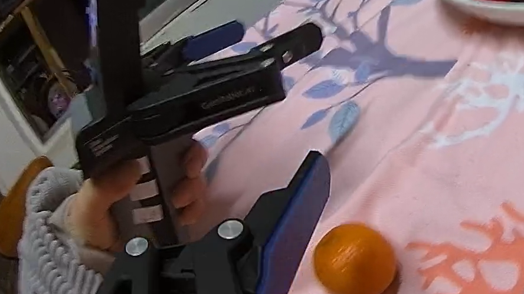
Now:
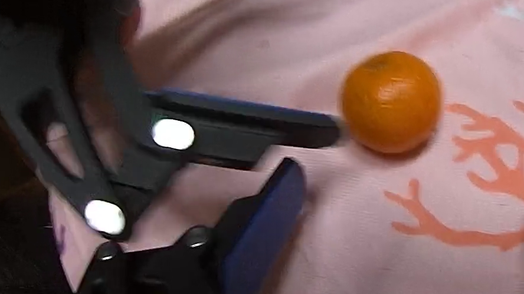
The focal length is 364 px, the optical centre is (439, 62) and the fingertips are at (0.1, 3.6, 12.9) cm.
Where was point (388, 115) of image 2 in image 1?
[346, 277]
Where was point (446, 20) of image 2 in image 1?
[385, 177]
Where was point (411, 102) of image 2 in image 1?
[359, 261]
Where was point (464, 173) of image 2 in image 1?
out of view
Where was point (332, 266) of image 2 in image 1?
out of view
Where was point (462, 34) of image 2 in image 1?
[402, 182]
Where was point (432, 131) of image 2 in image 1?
[396, 272]
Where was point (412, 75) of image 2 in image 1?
[353, 240]
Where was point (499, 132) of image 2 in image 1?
[452, 253]
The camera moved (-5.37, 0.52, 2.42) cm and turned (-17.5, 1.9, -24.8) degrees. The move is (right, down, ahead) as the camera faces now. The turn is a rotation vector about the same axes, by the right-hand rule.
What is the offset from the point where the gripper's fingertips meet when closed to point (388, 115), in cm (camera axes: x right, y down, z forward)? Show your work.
In image 1: (346, 277)
Lens distortion: too large to triangulate
Depth ≈ 12.7 cm
Right of the camera = (x - centre x) × depth / focal length = (388 - 439) × 12.7 / 364 = -1.8 cm
Down from the camera = (y - centre y) × depth / focal length = (115 - 62) × 12.7 / 364 = 1.8 cm
From the fingertips = (right, down, depth) - fingertips = (-1.8, 1.8, 12.7) - (0.1, 3.6, 12.9) = (-1.9, -1.8, -0.2) cm
Is that point where the fingertips would close? maybe
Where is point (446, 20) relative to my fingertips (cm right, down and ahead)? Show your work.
In image 1: (385, 177)
Lens distortion: small
Without the rotation = (385, 177) rotated by (17.5, -1.9, 24.8) degrees = (356, 32)
Shift in x = 356 - 446 = -90 px
Pixels from centre = 356 - 439 = -83 px
Depth = (focal length × move right - pixels from centre × move ahead) / shift = (364 × (-5.37) - (-83) × 2.42) / (-90) = (-1954.68 - (-200.86)) / (-90) = -1753.82 / (-90) = 19.5 cm
Right of the camera = (x - centre x) × depth / focal length = (446 - 439) × 19.5 / 364 = 0.4 cm
Down from the camera = (y - centre y) × depth / focal length = (20 - 62) × 19.5 / 364 = -2.2 cm
From the fingertips = (right, down, depth) - fingertips = (0.4, -2.2, 19.5) - (0.1, 3.6, 12.9) = (0.3, -5.8, 6.6) cm
Is that point where the fingertips would close? no
